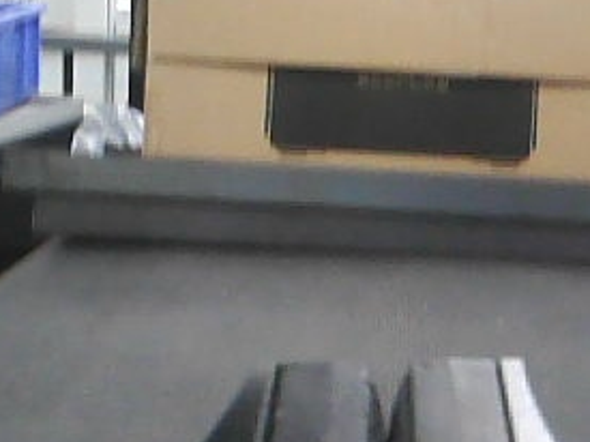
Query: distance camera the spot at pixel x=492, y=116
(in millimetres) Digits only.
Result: 907
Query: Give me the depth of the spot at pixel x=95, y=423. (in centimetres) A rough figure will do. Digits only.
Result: 58
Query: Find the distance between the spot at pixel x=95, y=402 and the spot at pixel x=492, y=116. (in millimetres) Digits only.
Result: 455
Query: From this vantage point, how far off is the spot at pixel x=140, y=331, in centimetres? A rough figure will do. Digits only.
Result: 72
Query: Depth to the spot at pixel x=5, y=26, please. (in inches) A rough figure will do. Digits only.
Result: 64
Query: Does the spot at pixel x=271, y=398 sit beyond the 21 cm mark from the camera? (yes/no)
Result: No
